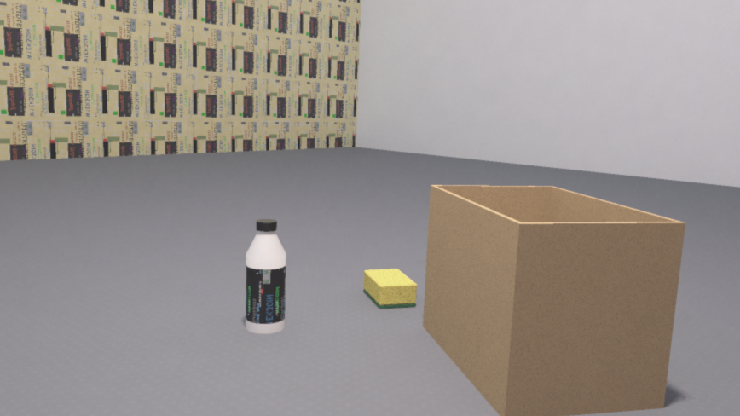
- depth to the spot at pixel (245, 237): 158 cm
- the bottle located at (265, 280) depth (from camera): 93 cm
- the spot at pixel (82, 222) or the sponge located at (390, 288) farther away: The spot at pixel (82, 222)
